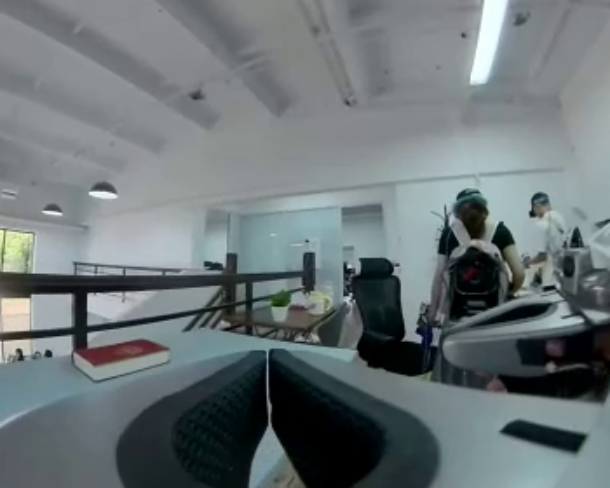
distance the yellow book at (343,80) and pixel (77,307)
Not in frame
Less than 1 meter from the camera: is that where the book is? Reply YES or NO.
YES
